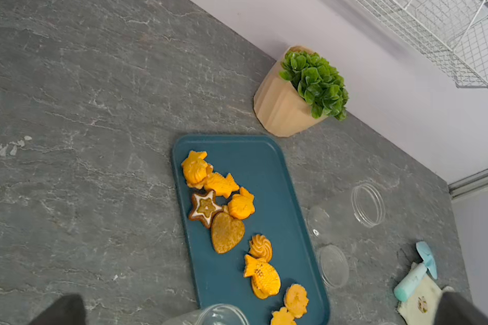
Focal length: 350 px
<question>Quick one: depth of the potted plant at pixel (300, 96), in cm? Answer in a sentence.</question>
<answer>Relative to the camera, the potted plant at pixel (300, 96) sits at a depth of 55.9 centimetres.</answer>
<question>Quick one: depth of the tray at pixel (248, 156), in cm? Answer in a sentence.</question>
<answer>Relative to the camera, the tray at pixel (248, 156) sits at a depth of 60.6 centimetres.</answer>
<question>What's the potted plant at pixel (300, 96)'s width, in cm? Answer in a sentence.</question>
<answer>The real-world width of the potted plant at pixel (300, 96) is close to 16.2 centimetres.</answer>
